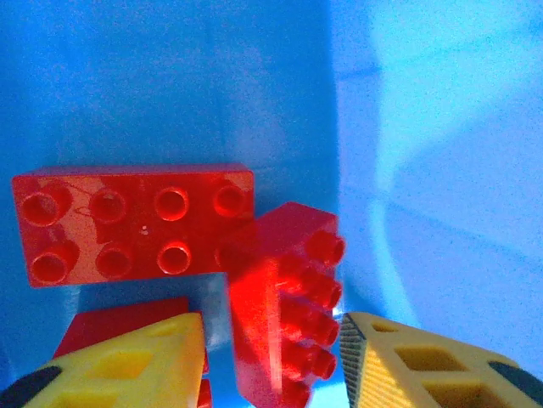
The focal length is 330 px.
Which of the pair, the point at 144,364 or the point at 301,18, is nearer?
the point at 144,364

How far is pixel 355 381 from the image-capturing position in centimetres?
8.1

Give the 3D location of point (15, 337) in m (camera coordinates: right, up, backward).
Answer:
(-0.084, -0.044, -0.110)

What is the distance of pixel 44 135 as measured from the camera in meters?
0.099

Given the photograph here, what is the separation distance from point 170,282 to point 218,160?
46mm

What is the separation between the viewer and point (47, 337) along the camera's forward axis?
11.2 cm

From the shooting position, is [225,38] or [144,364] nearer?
[144,364]

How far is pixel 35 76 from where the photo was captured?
0.095 meters

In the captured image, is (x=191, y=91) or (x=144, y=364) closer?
(x=144, y=364)

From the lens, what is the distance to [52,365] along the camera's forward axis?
63 mm

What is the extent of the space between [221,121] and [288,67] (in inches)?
1.11

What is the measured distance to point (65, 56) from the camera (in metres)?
0.096

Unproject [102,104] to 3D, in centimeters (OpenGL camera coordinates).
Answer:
(-5.1, 3.1, -10.2)

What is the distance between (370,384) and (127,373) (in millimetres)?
52

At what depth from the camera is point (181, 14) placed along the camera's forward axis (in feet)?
0.328

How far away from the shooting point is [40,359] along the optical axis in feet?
0.374

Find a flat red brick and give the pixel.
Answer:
(131, 225)
